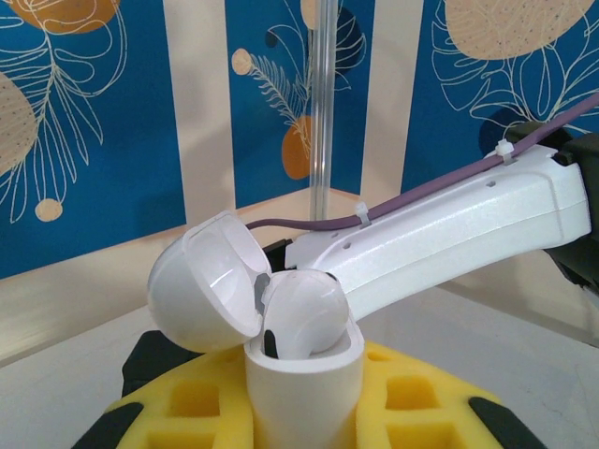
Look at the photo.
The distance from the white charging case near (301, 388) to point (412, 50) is 831 mm.
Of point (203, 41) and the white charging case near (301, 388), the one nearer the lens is the white charging case near (301, 388).
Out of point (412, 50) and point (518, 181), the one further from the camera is point (412, 50).
